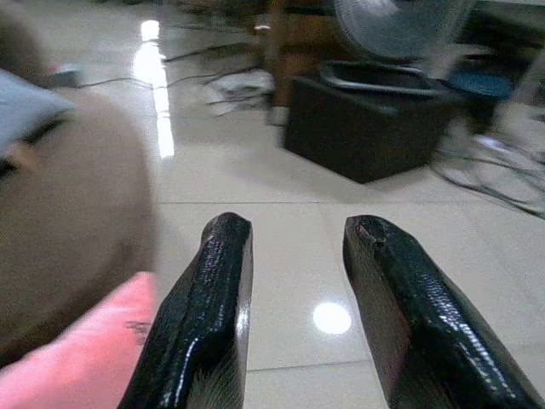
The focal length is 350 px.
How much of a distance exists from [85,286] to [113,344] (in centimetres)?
11.3

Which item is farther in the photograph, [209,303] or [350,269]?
[350,269]

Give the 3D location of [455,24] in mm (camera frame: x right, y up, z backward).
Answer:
(557, 534, -1048)

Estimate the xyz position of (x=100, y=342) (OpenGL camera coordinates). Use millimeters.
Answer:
(-227, -189, -463)

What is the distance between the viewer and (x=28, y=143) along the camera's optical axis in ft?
2.043

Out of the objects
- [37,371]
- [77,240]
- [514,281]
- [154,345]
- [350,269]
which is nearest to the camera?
[154,345]

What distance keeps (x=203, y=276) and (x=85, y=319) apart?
1.653 ft

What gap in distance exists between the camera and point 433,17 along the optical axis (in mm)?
1024

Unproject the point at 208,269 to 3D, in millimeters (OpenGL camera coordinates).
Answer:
(-12, -13, -68)

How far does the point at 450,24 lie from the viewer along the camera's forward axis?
41.20 inches

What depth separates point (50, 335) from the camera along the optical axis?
500 mm

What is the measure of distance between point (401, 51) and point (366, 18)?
15.1 centimetres

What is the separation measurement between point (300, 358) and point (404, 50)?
0.945 meters

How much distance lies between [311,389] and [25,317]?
58.2 cm

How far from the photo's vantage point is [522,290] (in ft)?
3.230

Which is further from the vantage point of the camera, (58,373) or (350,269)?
(58,373)

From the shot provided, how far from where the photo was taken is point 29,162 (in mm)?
603

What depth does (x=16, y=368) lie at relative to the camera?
427 millimetres

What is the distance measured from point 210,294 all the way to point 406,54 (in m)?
1.211

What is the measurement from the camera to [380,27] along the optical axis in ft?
3.436

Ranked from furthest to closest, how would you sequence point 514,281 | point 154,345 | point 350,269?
point 514,281
point 350,269
point 154,345

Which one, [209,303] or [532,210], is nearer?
[209,303]

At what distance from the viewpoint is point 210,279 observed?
6.5 cm
